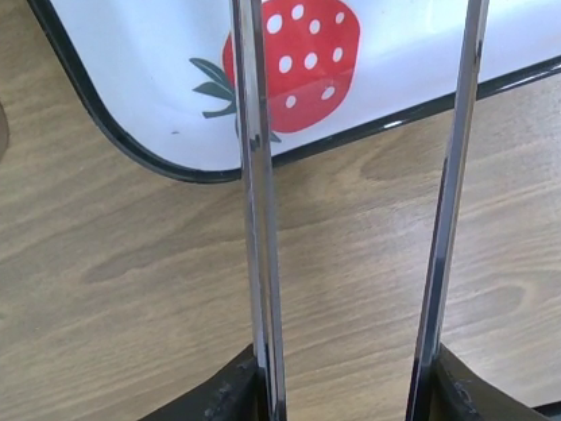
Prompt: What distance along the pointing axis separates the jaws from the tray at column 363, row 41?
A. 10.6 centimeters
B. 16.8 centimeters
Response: A

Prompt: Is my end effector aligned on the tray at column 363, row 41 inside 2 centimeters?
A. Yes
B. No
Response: B

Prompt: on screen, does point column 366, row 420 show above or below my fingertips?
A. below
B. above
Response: A

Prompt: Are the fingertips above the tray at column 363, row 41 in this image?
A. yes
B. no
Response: B

